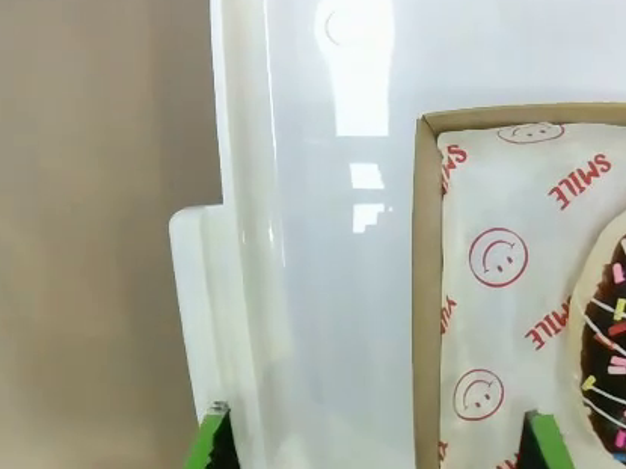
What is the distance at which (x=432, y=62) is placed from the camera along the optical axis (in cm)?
15.1

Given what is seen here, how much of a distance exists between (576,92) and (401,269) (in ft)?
0.25

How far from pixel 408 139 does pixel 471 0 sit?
46 millimetres

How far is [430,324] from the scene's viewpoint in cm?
15.7

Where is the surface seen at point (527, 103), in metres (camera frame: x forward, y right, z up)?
(0.148, 0.062, 0.039)

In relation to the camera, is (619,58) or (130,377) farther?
(130,377)

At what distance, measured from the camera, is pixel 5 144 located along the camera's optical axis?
0.593 feet

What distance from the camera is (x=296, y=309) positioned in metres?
0.17

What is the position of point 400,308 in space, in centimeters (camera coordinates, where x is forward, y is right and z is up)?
(16.3, 2.6, -2.2)

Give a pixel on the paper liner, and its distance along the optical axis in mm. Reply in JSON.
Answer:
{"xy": [509, 260], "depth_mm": 156}

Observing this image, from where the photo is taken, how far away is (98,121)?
0.570 feet

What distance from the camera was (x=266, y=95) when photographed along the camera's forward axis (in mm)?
158

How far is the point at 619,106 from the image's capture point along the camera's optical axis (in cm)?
13.1

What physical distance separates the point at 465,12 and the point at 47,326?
180 mm

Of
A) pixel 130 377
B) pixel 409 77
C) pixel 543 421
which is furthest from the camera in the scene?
pixel 130 377

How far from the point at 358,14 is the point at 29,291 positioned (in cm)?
15.1

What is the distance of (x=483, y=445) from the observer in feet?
0.54

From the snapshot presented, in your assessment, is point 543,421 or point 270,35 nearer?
point 543,421
